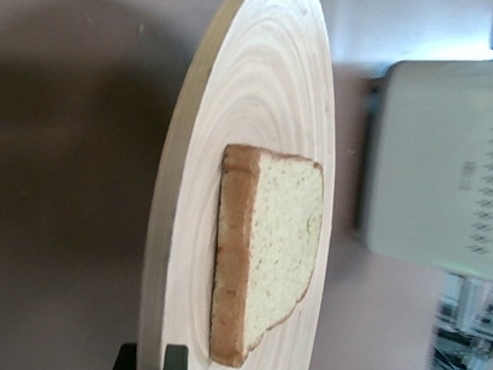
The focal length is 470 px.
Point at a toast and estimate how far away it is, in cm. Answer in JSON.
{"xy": [275, 244], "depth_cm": 25.9}
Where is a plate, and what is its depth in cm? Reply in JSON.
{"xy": [268, 97], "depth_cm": 25.6}
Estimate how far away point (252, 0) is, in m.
0.191
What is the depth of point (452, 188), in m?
0.494
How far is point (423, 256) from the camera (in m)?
0.530
